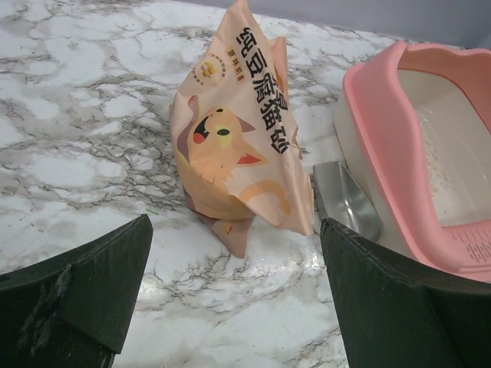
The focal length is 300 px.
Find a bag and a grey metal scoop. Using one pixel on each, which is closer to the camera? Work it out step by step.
Bag: pixel (234, 126), depth: about 32.7 cm
Grey metal scoop: pixel (341, 201), depth: about 46.6 cm
Compare the depths: 32.7 < 46.6
Closer: bag
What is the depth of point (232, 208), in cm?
32.6
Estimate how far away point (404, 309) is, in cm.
7.1
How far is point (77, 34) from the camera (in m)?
0.469
